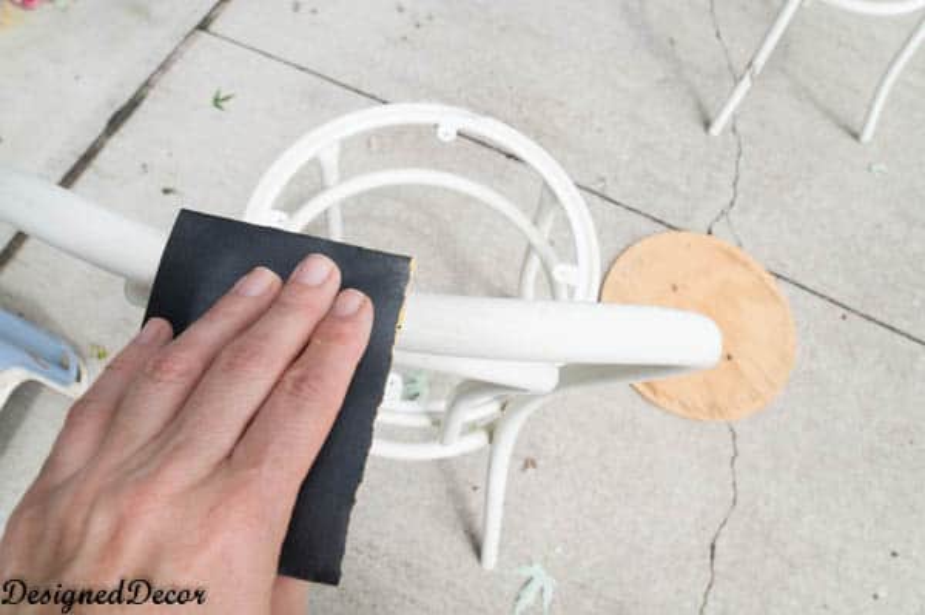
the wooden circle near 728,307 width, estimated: 34 centimeters.
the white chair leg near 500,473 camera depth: 97 centimeters.
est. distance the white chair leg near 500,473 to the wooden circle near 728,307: 62 centimeters.
